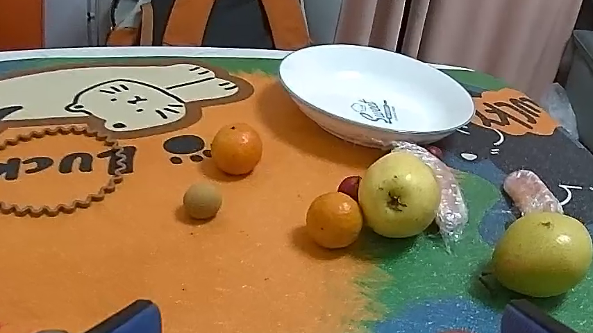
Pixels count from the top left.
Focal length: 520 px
If the aim is to nudge the small orange seen at (332, 221) so it ends up further from the round yellow pear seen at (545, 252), should the gripper contact the small orange seen at (332, 221) on its left or right side from the camera's perspective? right
Sorting the round yellow pear and the small orange seen at (332, 221) by pixel x in ascending order, which comes first, the small orange seen at (332, 221) or the round yellow pear? the small orange
